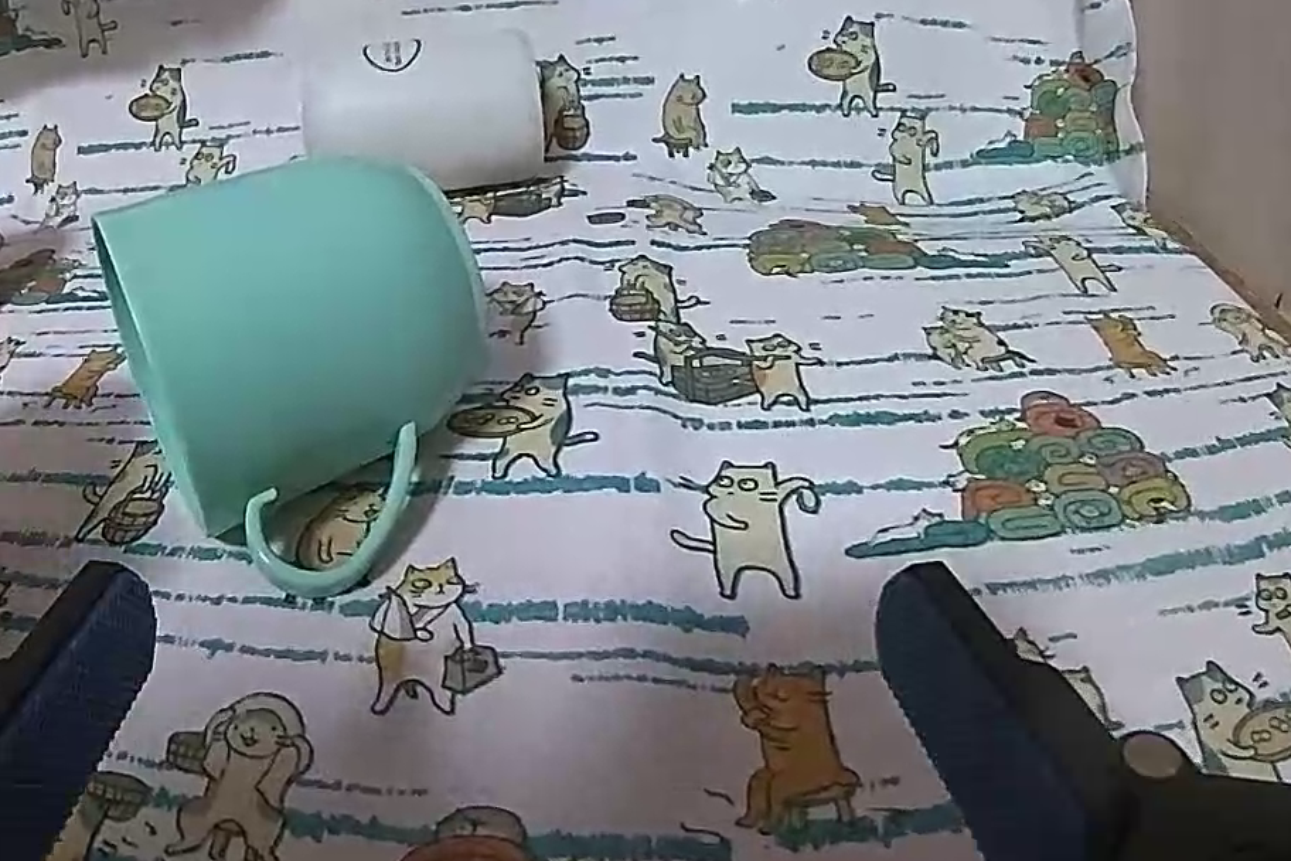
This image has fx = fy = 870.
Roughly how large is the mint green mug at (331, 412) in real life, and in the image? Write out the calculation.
Actual size ≈ 10.6 cm
Endpoints: (260, 171), (378, 570)
Apparent size = √((378 − 260)² + (570 − 171)²) = 416 px
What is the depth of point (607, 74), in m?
0.450
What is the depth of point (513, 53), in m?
0.392
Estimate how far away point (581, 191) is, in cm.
41.2
